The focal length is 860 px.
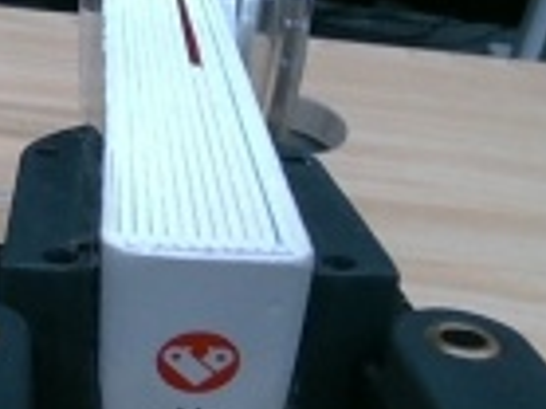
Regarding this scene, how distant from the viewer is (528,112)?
0.402 metres

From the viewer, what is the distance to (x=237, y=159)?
8.7 centimetres

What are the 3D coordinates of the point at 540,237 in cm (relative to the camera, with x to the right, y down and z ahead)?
(9.1, 1.1, 32.5)

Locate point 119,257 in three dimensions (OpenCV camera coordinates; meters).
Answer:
(-0.013, 0.005, 0.072)

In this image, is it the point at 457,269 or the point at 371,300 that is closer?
the point at 371,300

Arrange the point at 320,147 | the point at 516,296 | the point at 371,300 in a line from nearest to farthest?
1. the point at 371,300
2. the point at 516,296
3. the point at 320,147

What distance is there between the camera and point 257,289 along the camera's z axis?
0.075 meters

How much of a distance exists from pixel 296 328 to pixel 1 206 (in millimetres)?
224

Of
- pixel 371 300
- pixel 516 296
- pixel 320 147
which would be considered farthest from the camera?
pixel 320 147

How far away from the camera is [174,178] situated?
8.3 cm

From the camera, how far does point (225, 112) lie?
95mm

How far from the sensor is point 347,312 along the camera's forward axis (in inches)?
3.17

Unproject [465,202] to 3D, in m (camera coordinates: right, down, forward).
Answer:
(0.068, -0.001, 0.335)

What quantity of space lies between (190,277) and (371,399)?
0.021 m

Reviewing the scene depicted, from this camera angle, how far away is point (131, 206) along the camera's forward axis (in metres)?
0.077

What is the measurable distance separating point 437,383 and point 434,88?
348mm

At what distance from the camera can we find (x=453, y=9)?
196.1 cm

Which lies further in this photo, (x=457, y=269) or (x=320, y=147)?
(x=320, y=147)

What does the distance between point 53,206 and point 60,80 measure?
286 mm

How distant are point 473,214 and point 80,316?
0.878 ft

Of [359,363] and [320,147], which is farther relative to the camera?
[320,147]

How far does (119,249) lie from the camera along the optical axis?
7.2cm
